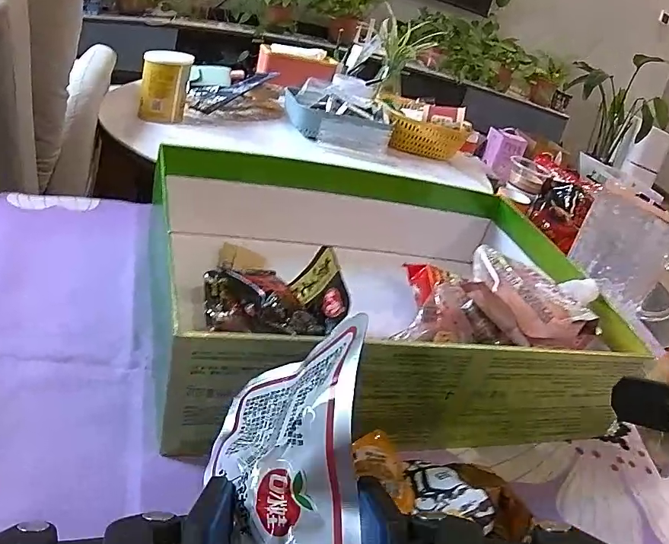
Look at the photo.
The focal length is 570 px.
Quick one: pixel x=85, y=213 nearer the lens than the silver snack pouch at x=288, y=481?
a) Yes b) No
b
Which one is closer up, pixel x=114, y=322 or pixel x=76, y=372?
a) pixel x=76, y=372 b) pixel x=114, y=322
a
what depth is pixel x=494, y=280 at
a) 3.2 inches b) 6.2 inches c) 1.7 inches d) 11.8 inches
d
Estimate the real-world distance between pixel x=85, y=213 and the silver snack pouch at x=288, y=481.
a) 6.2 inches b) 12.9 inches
b
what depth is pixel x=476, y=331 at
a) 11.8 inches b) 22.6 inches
a
